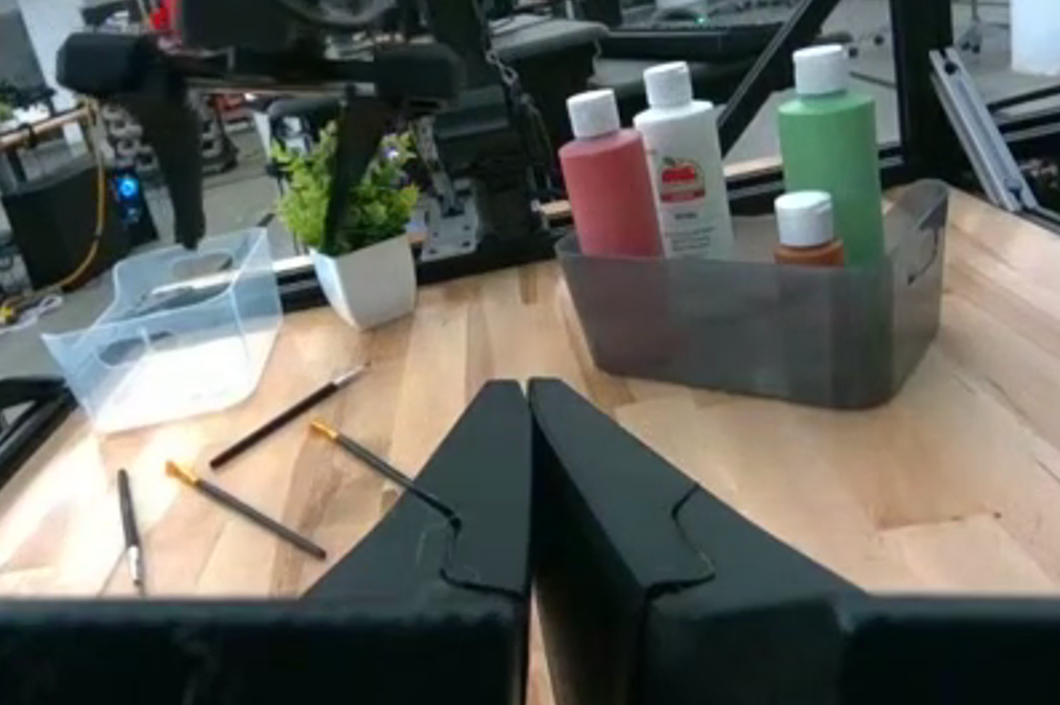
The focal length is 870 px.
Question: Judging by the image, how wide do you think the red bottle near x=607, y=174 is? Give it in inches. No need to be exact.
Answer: 2

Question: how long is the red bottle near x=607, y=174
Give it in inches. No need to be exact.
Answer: 4

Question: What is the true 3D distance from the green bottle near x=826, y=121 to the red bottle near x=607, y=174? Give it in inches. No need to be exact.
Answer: 5

